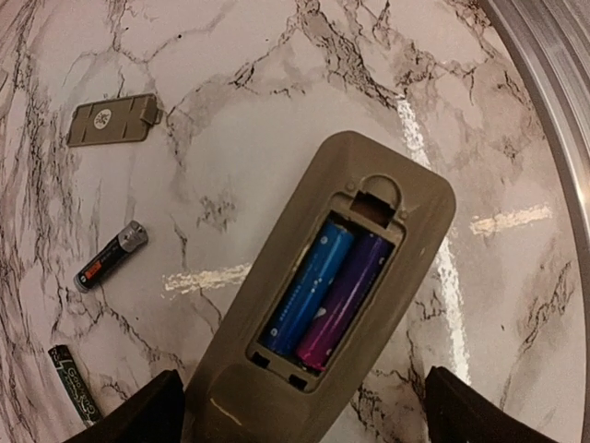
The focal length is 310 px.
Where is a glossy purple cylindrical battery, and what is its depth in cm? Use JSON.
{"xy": [346, 300], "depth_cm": 8.7}
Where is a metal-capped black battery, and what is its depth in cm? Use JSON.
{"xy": [111, 257], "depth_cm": 11.0}
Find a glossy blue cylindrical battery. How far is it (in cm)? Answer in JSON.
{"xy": [309, 286], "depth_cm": 8.8}
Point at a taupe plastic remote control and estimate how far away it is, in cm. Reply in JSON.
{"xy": [387, 194], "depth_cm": 9.0}
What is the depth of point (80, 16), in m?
0.150
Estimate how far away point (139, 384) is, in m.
0.111
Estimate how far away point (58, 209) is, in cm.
12.7
